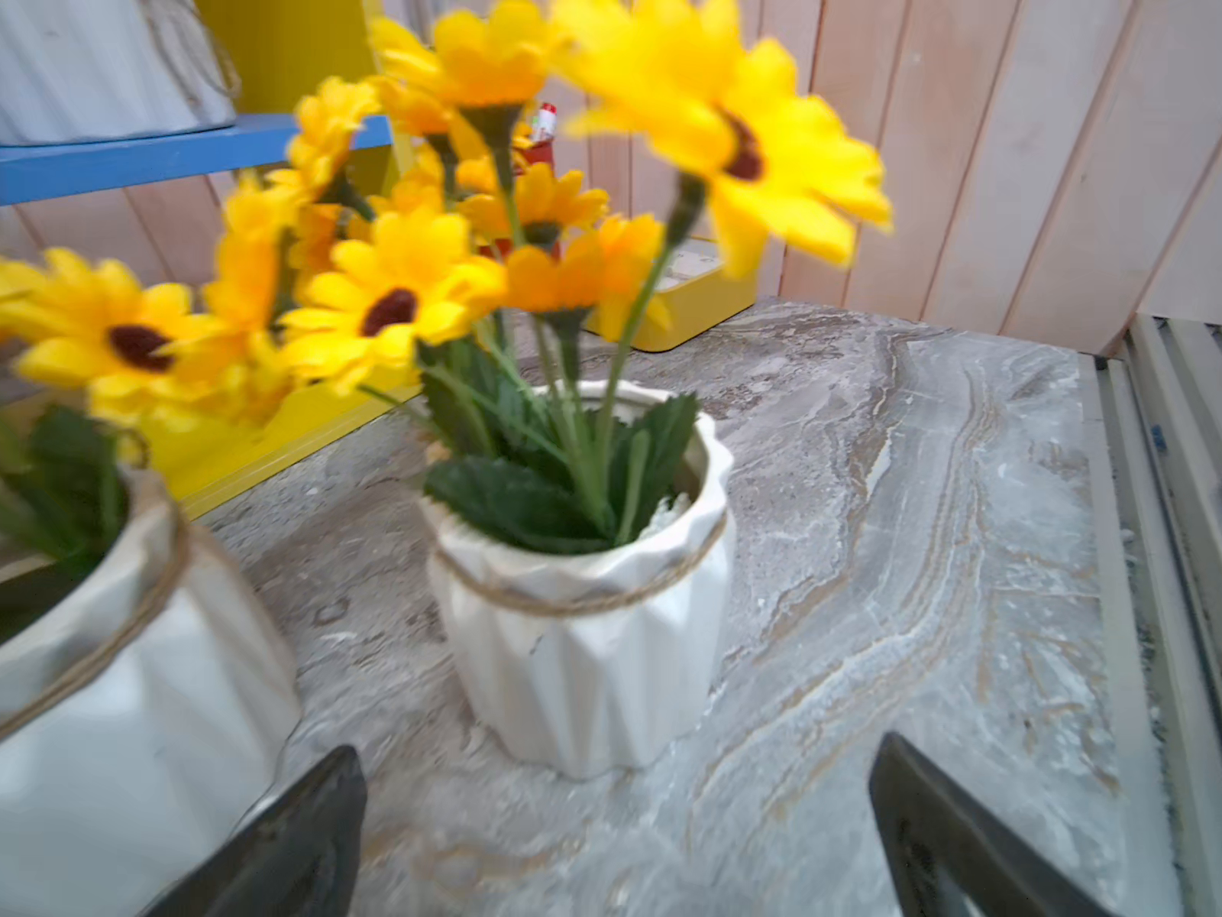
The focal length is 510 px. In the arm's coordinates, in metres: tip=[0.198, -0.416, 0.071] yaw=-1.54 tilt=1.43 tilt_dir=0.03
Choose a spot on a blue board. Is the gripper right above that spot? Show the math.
Blue board: at (31, 173)
Going straight down, the gripper lands at: (629, 899)
Error right in the image ≈ -0.195 m
Error up in the image ≈ 0.148 m
Image right, in the arm's axes = (cos(yaw), sin(yaw)) = (cos(-1.54), sin(-1.54)) = (0.031, -1.000)
Image up, in the arm's axes = (-sin(yaw), cos(yaw)) = (1.000, 0.031)
Move = error right * image right + error up * image up = -0.195 * (0.031, -1.000) + 0.148 * (1.000, 0.031) = (0.142, 0.200) m
Goal = tip + move = (0.198, -0.416) + (0.142, 0.200) = (0.340, -0.216) m
Length of the move = sqrt(0.142^2 + 0.200^2) = 0.245 m
Lined up (within 0.02 m)? 0.245 >= 0.02, so no
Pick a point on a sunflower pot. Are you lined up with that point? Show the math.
Sunflower pot: at (586, 641)
Going straight down, the gripper lands at: (629, 899)
Error right in the image ≈ -0.008 m
Error up in the image ≈ 0.028 m
Image right, in the arm's axes = (cos(yaw), sin(yaw)) = (cos(-1.54), sin(-1.54)) = (0.031, -1.000)
Image up, in the arm's axes = (-sin(yaw), cos(yaw)) = (1.000, 0.031)
Move = error right * image right + error up * image up = -0.008 * (0.031, -1.000) + 0.028 * (1.000, 0.031) = (0.028, 0.009) m
Goal = tip + move = (0.198, -0.416) + (0.028, 0.009) = (0.226, -0.407) m
Length of the move = sqrt(0.028^2 + 0.009^2) = 0.029 m
Lined up (within 0.02 m)? 0.029 >= 0.02, so no
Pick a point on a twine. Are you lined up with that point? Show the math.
Twine: at (531, 606)
Going straight down, the gripper lands at: (629, 899)
Error right in the image ≈ -0.020 m
Error up in the image ≈ 0.032 m
Image right, in the arm's axes = (cos(yaw), sin(yaw)) = (cos(-1.54), sin(-1.54)) = (0.031, -1.000)
Image up, in the arm's axes = (-sin(yaw), cos(yaw)) = (1.000, 0.031)
Move = error right * image right + error up * image up = -0.020 * (0.031, -1.000) + 0.032 * (1.000, 0.031) = (0.031, 0.021) m
Goal = tip + move = (0.198, -0.416) + (0.031, 0.021) = (0.229, -0.395) m
Length of the move = sqrt(0.031^2 + 0.021^2) = 0.037 m
Lined up (within 0.02 m)? 0.037 >= 0.02, so no
